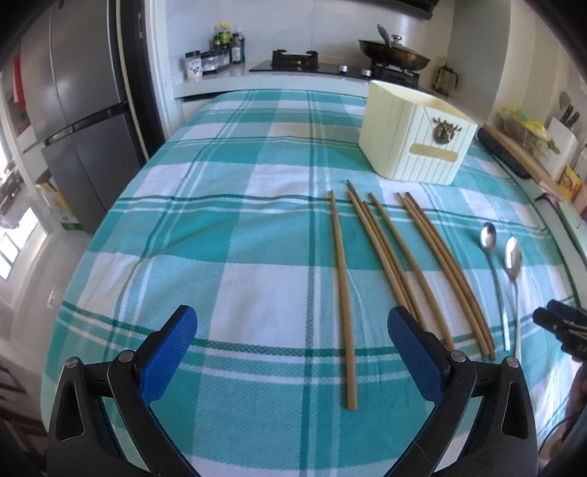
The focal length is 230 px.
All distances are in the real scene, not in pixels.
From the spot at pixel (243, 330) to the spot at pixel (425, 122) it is 31.5 centimetres.
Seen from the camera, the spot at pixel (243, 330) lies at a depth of 16.6 centimetres.
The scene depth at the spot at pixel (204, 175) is 29.2 centimetres.
